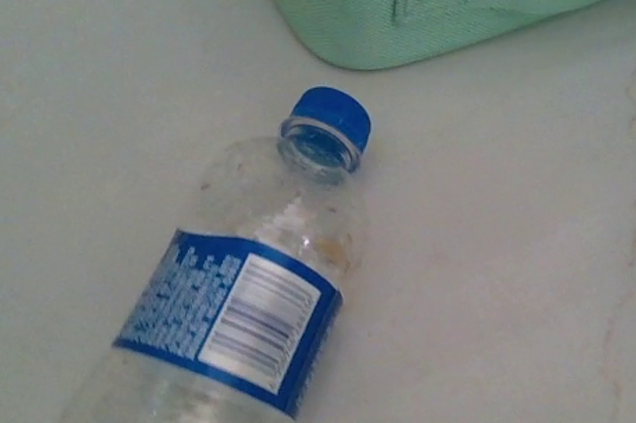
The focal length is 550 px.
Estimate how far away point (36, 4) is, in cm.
24.1
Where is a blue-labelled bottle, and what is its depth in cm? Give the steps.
Position in the image: (195, 390)
Opposite edges: (157, 270), (313, 363)
Apparent size = √((313 - 157)² + (363 - 270)²) = 182 px
Real size ≈ 5.3 cm
Distance = focal length × real size / apparent size = 550 × 5.3 / 182 = 16.0 cm
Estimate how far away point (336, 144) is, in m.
0.20
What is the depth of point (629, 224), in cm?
22.8
